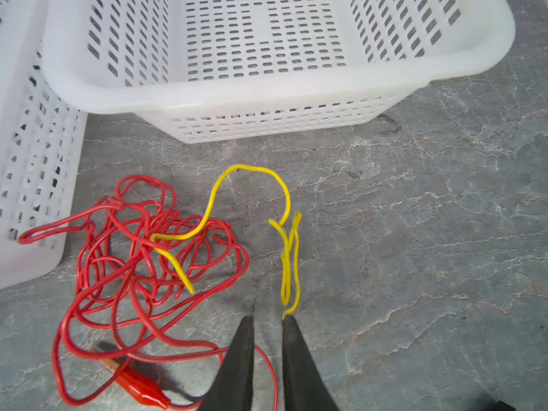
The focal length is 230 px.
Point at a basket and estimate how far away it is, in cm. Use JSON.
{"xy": [221, 69], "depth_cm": 24.5}
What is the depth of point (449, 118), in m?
0.237
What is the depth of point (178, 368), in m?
0.172
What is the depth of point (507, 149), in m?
0.228
